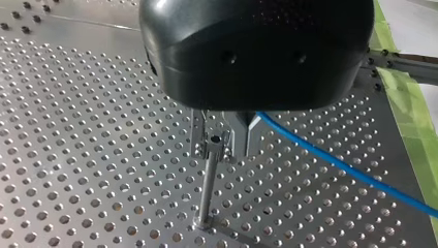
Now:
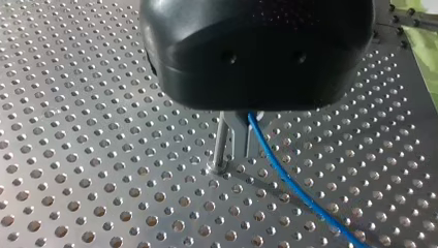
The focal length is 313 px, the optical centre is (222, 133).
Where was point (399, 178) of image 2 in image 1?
[372, 226]
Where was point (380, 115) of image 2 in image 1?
[356, 161]
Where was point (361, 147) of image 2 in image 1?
[337, 195]
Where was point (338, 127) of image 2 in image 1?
[316, 176]
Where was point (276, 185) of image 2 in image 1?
[258, 239]
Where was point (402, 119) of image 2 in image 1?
[376, 165]
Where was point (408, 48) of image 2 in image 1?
[382, 90]
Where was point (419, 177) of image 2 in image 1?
[391, 224]
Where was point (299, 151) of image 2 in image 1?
[279, 202]
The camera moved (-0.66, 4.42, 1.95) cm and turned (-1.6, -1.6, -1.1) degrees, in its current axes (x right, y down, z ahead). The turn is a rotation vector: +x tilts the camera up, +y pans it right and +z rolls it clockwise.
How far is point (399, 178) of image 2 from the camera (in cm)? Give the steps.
Match in image 1: (372, 226)
Lens distortion: small
Without the rotation = (372, 226) rotated by (1.6, 1.6, 1.1) degrees = (380, 221)
Parallax in y = 221 - 178 = 43 px
Pixels from centre = 221 - 133 = 88 px
Depth = (focal length · move down - pixels from centre · move ahead) / parallax = (313 · 4.42 - 88 · 1.95) / 43 = (1383.46 - 171.6) / 43 = 1211.86 / 43 = 28.2 cm
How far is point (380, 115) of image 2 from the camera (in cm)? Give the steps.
Match in image 1: (356, 161)
Lens distortion: small
Without the rotation = (356, 161) rotated by (1.6, 1.6, 1.1) degrees = (366, 155)
Parallax in y = 155 - 115 = 40 px
Pixels from centre = 155 - 133 = 22 px
Depth = (focal length · move down - pixels from centre · move ahead) / parallax = (313 · 4.42 - 22 · 1.95) / 40 = (1383.46 - 42.9) / 40 = 1340.56 / 40 = 33.5 cm
